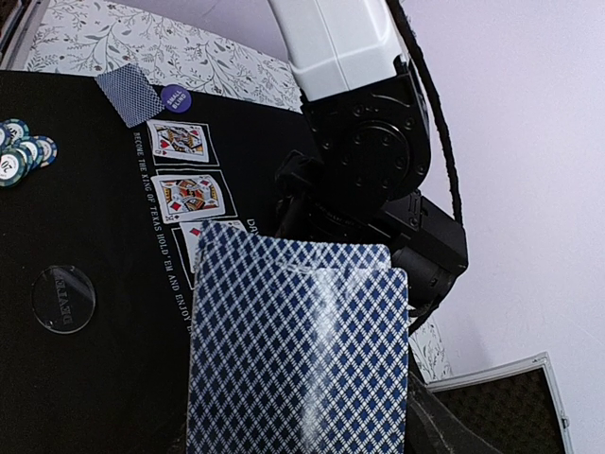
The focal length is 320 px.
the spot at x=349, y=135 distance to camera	6.1 inches
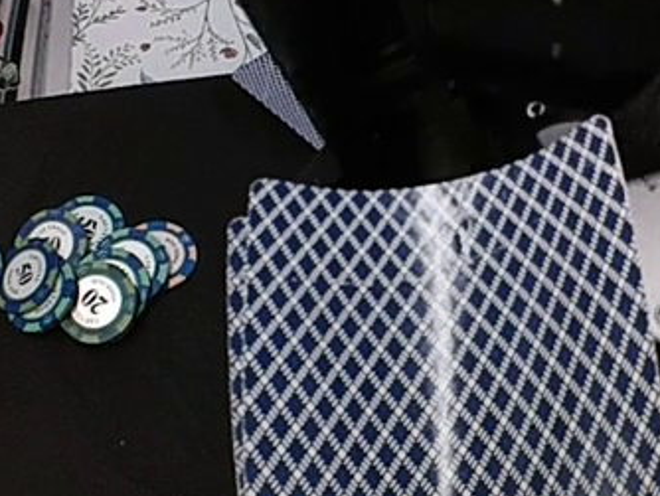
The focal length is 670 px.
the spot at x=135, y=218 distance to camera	13.3 inches
